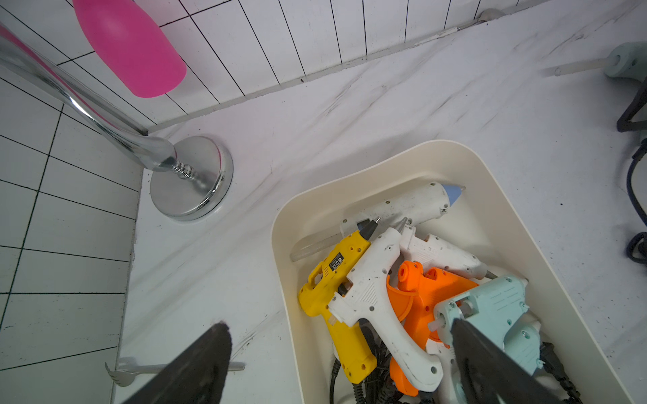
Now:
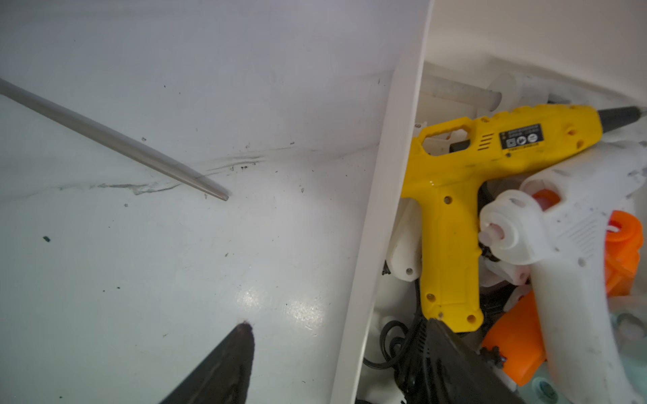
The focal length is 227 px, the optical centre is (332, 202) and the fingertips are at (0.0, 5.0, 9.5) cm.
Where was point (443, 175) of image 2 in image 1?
[318, 296]
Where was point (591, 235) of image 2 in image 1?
[373, 292]
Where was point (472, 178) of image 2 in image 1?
[330, 290]
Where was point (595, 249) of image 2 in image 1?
[378, 297]
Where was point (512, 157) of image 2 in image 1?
[337, 272]
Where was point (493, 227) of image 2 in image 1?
[332, 315]
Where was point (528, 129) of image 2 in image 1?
[337, 256]
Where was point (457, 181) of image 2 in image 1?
[325, 296]
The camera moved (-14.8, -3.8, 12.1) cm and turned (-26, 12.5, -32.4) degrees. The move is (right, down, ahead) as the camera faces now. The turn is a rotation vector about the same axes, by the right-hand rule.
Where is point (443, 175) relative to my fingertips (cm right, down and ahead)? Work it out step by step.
Same point in image 1: (318, 296)
Lens distortion: small
Corrected for the turn = (318, 296) rotated by (26, -12.5, 32.4) degrees = (251, 159)
Parallax in x = 251 - 443 = -192 px
Pixels from centre = 251 - 332 = -81 px
Depth = (focal length * move right - pixels from centre * move ahead) / parallax = (227 * (-14.8) - (-81) * 12.1) / (-192) = (-3359.6 - (-980.1)) / (-192) = -2379.5 / (-192) = 12.4 cm
Right of the camera = (x - centre x) * depth / focal length = (443 - 332) * 12.4 / 227 = 6.1 cm
Down from the camera = (y - centre y) * depth / focal length = (175 - 202) * 12.4 / 227 = -1.5 cm
Offset = (right, down, depth) - fingertips = (6.1, -1.5, 12.4) - (0.0, 5.0, 9.5) = (6.1, -6.5, 2.9) cm
Between the fingers? no
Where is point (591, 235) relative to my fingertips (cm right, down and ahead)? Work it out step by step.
Same point in image 1: (373, 292)
Lens distortion: small
Corrected for the turn = (373, 292) rotated by (26, -12.5, 32.4) degrees = (301, 183)
Parallax in x = 301 - 591 = -290 px
Pixels from centre = 301 - 332 = -31 px
Depth = (focal length * move right - pixels from centre * move ahead) / parallax = (227 * (-14.8) - (-31) * 12.1) / (-290) = (-3359.6 - (-375.1)) / (-290) = -2984.5 / (-290) = 10.3 cm
Right of the camera = (x - centre x) * depth / focal length = (591 - 332) * 10.3 / 227 = 11.8 cm
Down from the camera = (y - centre y) * depth / focal length = (235 - 202) * 10.3 / 227 = 1.5 cm
Offset = (right, down, depth) - fingertips = (11.8, 1.5, 10.3) - (0.0, 5.0, 9.5) = (11.8, -3.5, 0.8) cm
Between the fingers? no
